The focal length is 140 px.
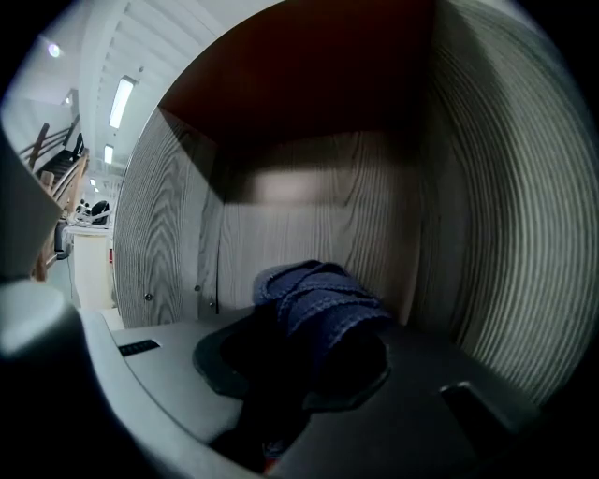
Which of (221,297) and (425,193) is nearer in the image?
(425,193)

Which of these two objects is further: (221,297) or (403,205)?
(221,297)

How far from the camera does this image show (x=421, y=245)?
100 mm

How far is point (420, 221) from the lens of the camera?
103mm

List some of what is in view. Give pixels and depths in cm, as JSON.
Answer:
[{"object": "bunched dark blue cloth", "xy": [318, 297], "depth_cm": 7.8}]

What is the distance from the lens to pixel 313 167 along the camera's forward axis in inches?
6.01

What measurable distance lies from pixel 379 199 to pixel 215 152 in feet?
0.722

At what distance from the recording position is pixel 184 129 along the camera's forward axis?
0.121 m

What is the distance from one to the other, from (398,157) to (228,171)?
0.226 meters

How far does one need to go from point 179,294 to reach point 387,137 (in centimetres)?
30.4

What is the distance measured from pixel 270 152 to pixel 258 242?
4.91 inches

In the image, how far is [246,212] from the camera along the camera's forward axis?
184 millimetres

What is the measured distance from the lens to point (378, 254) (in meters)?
0.122

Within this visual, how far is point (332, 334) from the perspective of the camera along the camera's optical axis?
0.062 m

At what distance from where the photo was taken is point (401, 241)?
11.3 cm

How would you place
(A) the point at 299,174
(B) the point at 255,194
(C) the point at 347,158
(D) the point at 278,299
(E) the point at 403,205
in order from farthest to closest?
1. (B) the point at 255,194
2. (A) the point at 299,174
3. (C) the point at 347,158
4. (E) the point at 403,205
5. (D) the point at 278,299

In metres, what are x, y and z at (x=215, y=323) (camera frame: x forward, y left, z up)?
(0.060, 0.042, -0.046)

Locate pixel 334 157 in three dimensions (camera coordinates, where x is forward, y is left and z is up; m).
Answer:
(0.143, -0.041, 0.086)
